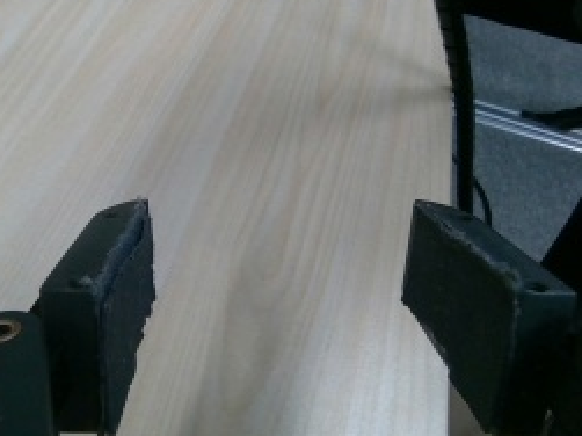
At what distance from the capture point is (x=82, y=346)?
0.229ft

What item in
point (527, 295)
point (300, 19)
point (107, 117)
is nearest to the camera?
point (527, 295)

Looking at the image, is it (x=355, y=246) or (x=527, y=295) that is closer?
(x=527, y=295)

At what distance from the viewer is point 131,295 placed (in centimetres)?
8.4

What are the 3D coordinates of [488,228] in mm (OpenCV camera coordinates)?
(35, 2, 94)

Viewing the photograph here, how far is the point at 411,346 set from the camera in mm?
186

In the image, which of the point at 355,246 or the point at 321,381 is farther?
the point at 355,246

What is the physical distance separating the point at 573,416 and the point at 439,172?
0.178 m

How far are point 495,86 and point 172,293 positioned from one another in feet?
4.783

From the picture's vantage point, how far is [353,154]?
23.8 cm

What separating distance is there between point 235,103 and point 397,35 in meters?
0.121

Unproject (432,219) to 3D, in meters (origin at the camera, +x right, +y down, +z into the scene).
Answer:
(0.027, 0.000, 0.099)

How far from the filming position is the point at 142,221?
9.5 cm

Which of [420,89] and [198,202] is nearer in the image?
[198,202]

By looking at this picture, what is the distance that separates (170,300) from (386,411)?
0.267 feet

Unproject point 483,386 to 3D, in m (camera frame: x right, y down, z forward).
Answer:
(0.030, 0.026, 0.082)

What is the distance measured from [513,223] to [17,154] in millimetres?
1134

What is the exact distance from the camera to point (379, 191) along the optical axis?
0.227 m

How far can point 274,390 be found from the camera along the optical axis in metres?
0.166

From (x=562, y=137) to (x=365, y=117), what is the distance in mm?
1288

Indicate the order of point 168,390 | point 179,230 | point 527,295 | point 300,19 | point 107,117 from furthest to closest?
1. point 300,19
2. point 107,117
3. point 179,230
4. point 168,390
5. point 527,295

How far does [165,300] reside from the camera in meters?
0.176

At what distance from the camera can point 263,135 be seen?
233 mm
